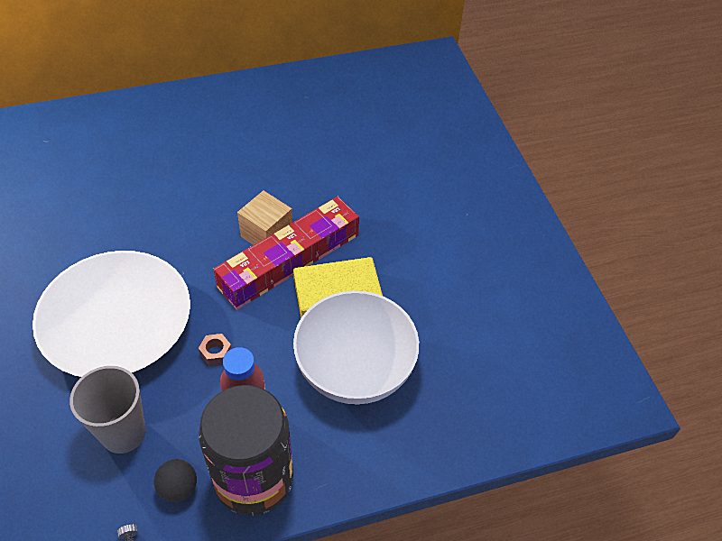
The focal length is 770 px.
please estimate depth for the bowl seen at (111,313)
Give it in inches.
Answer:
37 in.
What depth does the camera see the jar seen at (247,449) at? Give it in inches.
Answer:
27 in.
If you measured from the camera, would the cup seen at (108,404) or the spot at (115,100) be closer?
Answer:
The cup seen at (108,404).
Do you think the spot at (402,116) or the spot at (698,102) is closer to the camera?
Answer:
The spot at (402,116).
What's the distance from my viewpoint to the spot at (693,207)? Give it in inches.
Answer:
88 in.
